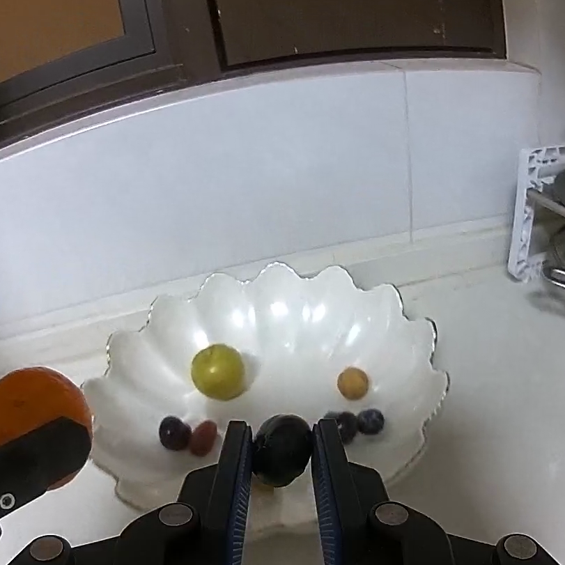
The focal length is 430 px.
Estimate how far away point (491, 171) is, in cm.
44.7
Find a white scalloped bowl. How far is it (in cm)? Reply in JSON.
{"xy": [295, 329], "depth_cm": 42.3}
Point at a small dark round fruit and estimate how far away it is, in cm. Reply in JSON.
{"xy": [283, 442], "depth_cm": 11.2}
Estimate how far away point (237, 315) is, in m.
0.43
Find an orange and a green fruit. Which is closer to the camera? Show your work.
Orange: at (31, 396), depth ~ 12.7 cm
Green fruit: at (217, 367), depth ~ 35.7 cm
Depths: 12.7 < 35.7
Closer: orange
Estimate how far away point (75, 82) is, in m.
0.44
